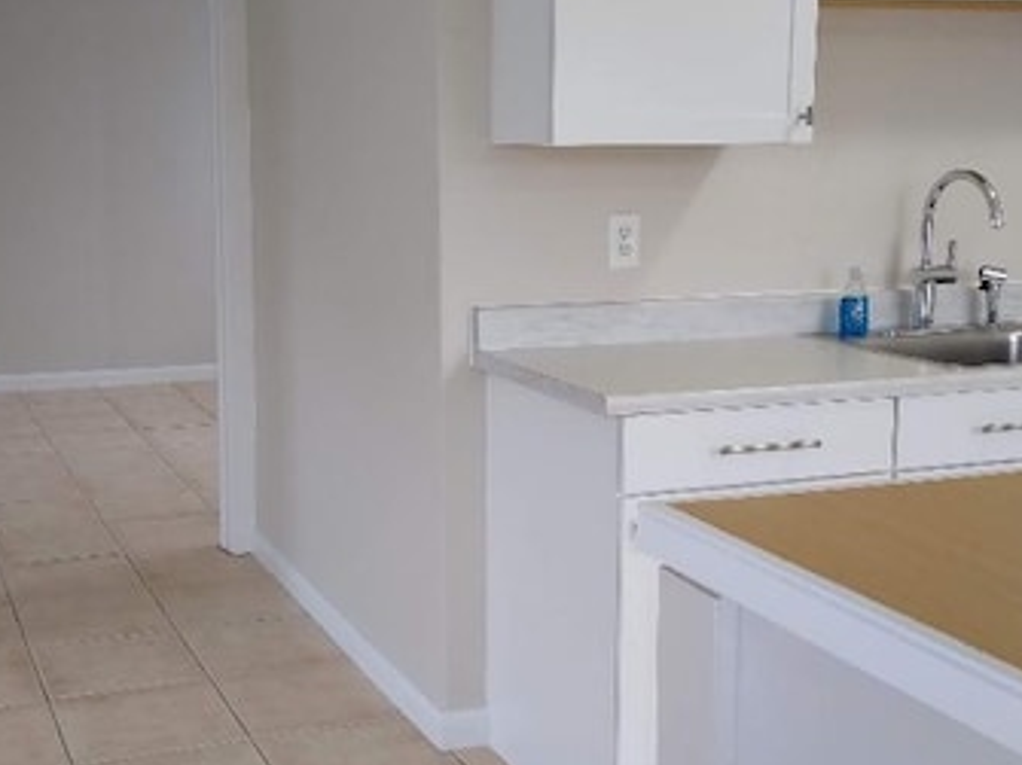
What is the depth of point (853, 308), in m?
3.414
